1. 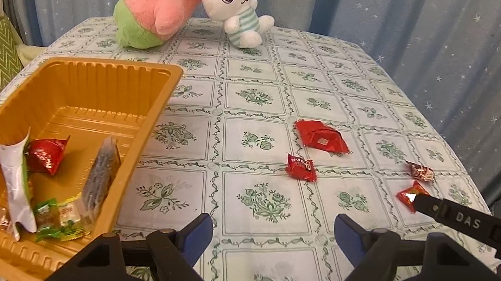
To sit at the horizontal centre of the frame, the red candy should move left.
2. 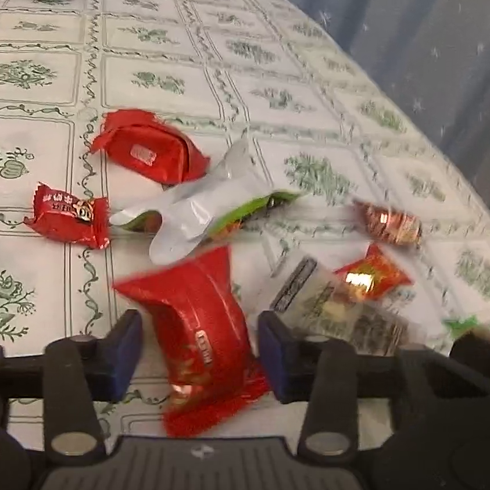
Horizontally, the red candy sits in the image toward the left.
